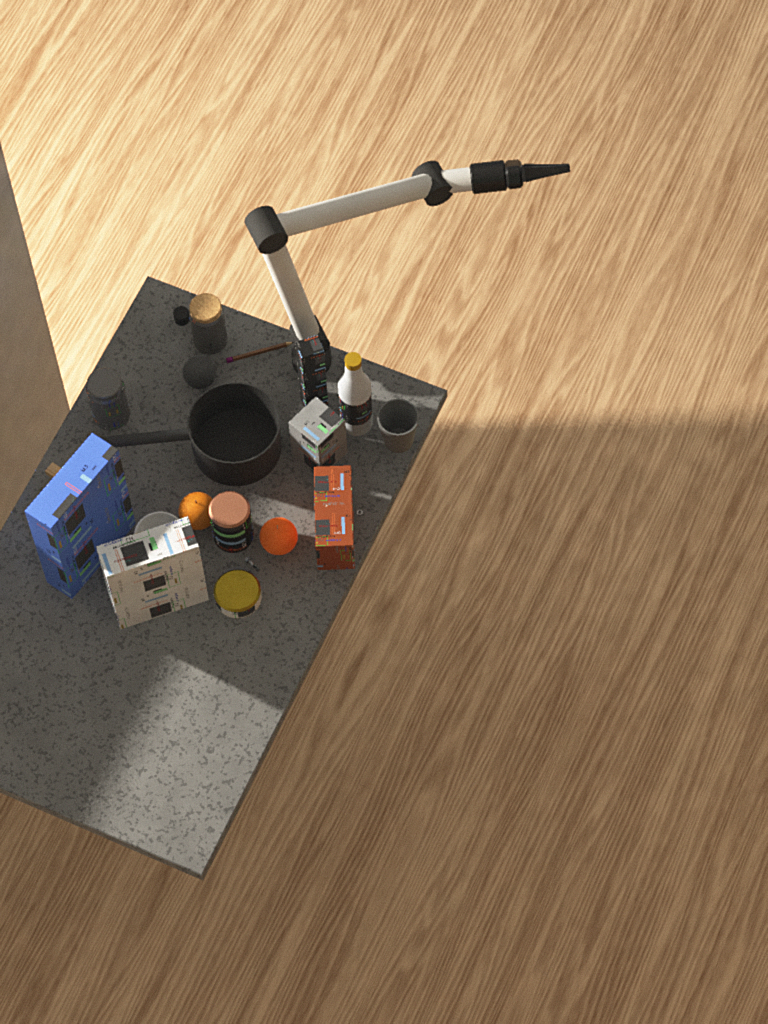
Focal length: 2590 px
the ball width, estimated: 6 centimeters.
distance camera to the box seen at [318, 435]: 467 centimeters.
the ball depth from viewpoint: 481 centimeters.
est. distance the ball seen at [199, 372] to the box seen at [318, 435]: 29 centimeters.
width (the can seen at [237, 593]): 8 centimeters.
